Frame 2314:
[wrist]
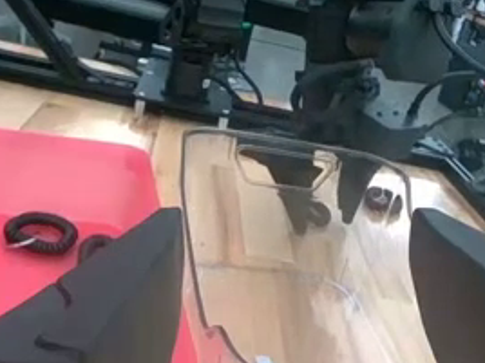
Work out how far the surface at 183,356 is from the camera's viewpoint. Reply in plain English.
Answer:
It's about 288 mm away.
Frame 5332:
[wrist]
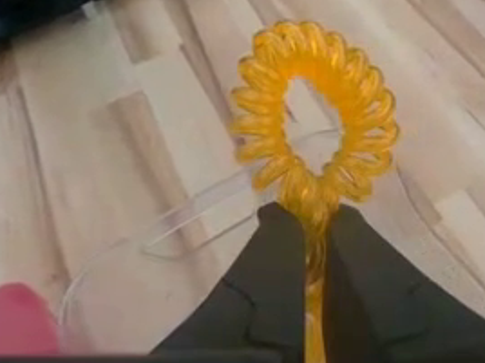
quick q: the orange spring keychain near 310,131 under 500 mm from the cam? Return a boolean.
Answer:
True
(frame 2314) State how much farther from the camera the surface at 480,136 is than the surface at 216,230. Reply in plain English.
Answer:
My estimate is 2840 mm.
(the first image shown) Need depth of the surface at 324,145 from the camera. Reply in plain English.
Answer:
Roughly 486 mm.
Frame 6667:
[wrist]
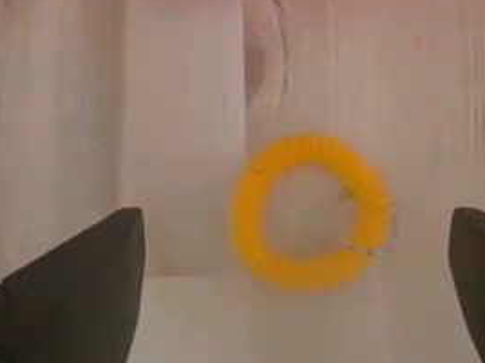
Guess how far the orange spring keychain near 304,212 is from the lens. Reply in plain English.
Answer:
Estimated at 206 mm.
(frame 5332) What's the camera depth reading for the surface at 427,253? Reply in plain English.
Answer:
About 358 mm.
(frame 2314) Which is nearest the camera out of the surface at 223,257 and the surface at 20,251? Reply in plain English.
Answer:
I'd say the surface at 20,251.
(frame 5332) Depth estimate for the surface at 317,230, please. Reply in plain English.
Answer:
The depth is 98 mm.
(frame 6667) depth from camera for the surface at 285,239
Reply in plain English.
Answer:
Approximately 206 mm.
